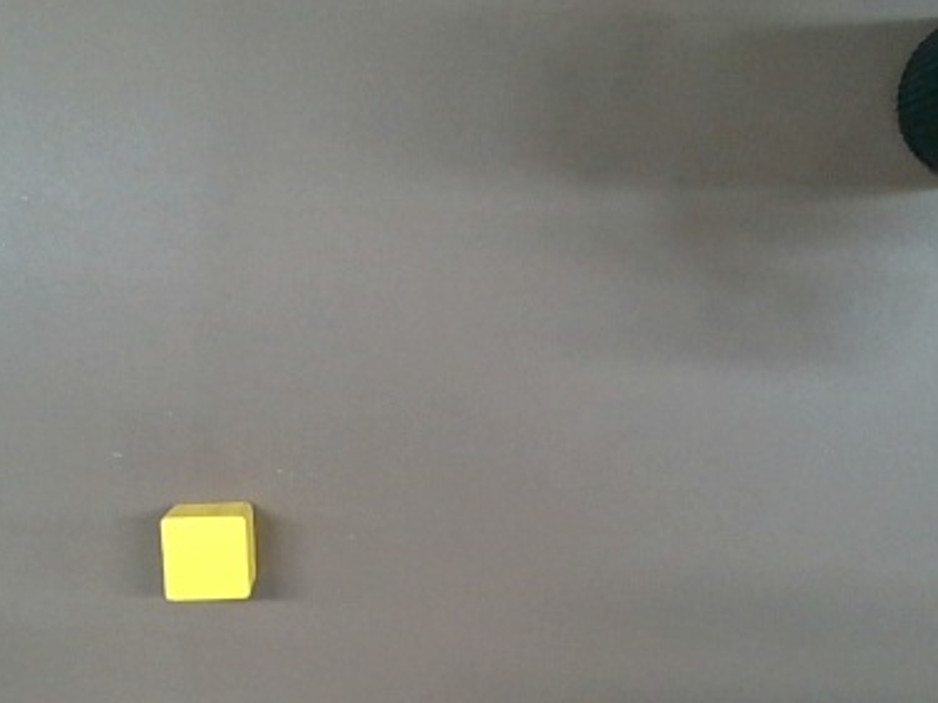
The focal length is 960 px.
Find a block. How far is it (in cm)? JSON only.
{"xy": [207, 537], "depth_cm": 54.8}
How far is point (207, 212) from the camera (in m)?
0.579
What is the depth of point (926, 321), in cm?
57.5
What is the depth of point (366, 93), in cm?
56.7
